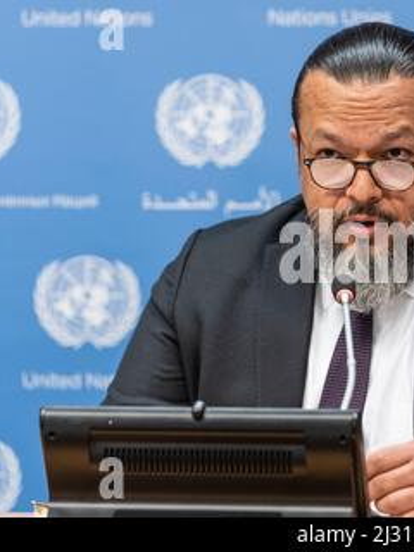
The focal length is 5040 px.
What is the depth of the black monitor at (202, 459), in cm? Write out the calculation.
Edge pixels: (43, 459), (362, 459)
Actual span across the view ≈ 28.0 cm
Span in the image = 362 − 43 = 319 px
Distance from the camera = focal length × actual span / span in the image = 5040 × 28.0 / 319 = 442.4 cm
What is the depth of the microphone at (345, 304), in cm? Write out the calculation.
Edge pixels: (343, 283), (347, 409)
Actual span across the view ≈ 11.7 cm
Span in the image = √((347 − 343)² + (409 − 283)²) = 126 px
Distance from the camera = focal length × actual span / span in the image = 5040 × 11.7 / 126 = 468.0 cm
